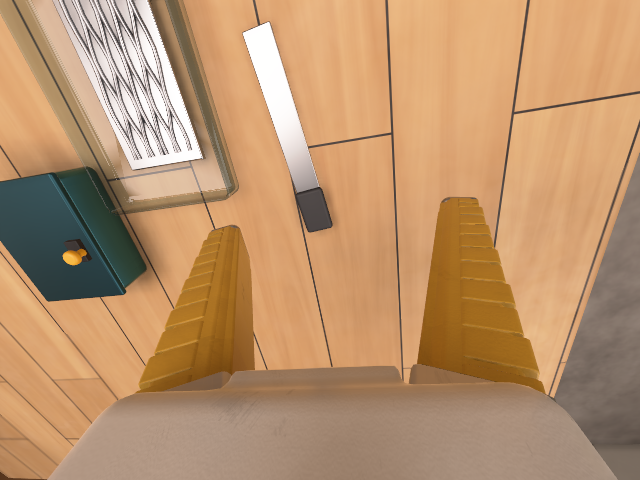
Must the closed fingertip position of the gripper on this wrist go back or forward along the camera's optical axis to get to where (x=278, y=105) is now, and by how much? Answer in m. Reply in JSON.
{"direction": "forward", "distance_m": 0.113}

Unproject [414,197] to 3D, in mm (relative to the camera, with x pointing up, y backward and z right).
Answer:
(51, -316, 113)

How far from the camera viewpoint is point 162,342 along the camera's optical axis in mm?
80

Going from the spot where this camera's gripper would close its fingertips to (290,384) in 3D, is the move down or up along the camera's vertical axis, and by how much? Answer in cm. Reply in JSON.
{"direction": "down", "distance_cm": 3.5}

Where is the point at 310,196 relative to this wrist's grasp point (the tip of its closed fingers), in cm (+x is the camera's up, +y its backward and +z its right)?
(4.7, -14.9, -2.2)

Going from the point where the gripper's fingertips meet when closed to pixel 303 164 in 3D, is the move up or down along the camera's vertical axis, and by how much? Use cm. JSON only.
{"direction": "up", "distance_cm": 8.3}

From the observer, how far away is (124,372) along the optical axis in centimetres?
52.3

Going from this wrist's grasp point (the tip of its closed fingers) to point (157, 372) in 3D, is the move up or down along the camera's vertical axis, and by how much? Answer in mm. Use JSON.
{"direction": "down", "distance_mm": 40}

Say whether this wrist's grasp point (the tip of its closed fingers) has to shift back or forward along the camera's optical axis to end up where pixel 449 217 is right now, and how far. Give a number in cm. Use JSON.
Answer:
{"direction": "back", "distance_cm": 4.2}

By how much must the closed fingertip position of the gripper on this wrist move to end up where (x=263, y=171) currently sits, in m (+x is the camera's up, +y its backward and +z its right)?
(0.077, -0.149, -0.079)

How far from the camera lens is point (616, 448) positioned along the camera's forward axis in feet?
5.374

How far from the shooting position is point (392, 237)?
0.342 meters

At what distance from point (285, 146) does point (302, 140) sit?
0.068 feet

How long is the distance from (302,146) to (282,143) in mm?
23

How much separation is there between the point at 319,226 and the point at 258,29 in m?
0.210

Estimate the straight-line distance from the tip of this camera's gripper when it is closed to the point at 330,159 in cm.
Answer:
16.2

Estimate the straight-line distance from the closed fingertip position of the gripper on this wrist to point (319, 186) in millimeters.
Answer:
161

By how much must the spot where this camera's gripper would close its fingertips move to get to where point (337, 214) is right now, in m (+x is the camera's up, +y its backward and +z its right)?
(0.027, -0.166, 0.011)

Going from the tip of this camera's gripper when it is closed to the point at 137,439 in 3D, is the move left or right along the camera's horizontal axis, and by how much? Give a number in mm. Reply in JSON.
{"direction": "left", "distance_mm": 42}

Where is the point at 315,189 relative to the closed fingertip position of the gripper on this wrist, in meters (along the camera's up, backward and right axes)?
(0.055, -0.146, -0.016)
